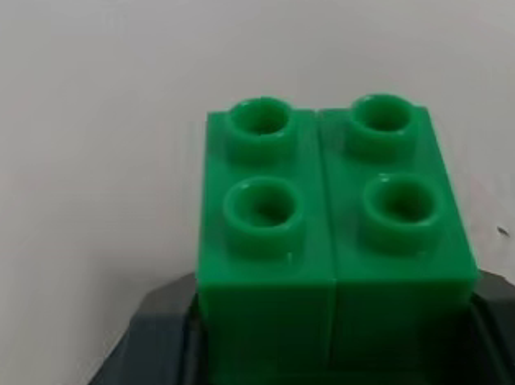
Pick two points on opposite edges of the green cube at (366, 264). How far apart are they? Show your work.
True size ≈ 3.2 cm
Edge pixels: (197, 271), (474, 261)
Size in the image = √((474 − 197)² + (271 − 261)²) = 277 px
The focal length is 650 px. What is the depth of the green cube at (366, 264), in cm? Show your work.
Depth = focal length × true size ÷ size in the image = 650 × 3.2 ÷ 277 = 7.5 cm
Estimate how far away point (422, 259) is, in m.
0.075
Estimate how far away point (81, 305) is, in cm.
11.2
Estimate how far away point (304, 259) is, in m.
0.075
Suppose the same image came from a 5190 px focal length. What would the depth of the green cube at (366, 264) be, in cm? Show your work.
Depth = focal length × true size ÷ size in the image = 5190 × 3.2 ÷ 277 = 60.0 cm
